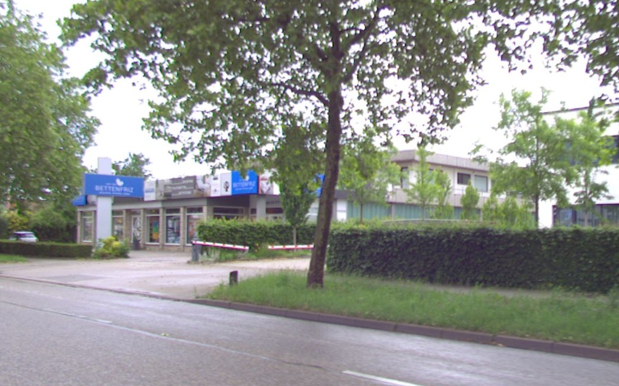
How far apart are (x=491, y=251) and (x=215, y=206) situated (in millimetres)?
29232

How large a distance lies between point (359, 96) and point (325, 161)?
3.16 meters

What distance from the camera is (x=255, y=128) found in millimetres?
20307

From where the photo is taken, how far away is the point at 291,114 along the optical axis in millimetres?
18317

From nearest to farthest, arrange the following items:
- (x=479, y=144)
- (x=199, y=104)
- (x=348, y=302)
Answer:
1. (x=348, y=302)
2. (x=199, y=104)
3. (x=479, y=144)

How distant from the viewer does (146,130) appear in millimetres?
18319

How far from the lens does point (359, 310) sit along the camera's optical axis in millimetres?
11821

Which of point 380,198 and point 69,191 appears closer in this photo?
point 380,198

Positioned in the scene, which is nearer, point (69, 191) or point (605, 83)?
point (605, 83)

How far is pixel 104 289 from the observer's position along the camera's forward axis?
19.3m

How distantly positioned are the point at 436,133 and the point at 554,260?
443cm

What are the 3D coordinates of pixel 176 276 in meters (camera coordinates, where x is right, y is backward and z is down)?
(-4.78, -23.35, 2.99)

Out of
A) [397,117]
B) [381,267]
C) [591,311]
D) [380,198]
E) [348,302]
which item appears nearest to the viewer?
[591,311]

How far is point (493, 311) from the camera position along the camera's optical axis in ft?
33.1

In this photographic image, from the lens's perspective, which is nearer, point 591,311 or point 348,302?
point 591,311

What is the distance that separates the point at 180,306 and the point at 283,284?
8.15 feet

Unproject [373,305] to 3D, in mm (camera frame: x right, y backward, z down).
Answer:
(1262, -11905, 2133)

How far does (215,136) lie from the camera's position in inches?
709

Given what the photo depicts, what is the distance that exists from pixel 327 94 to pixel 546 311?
9536 mm

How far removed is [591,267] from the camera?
1398 centimetres

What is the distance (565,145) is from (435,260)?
20.5 ft

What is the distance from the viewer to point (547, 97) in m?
19.3

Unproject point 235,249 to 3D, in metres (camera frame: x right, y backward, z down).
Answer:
(-3.02, -26.35, 2.32)
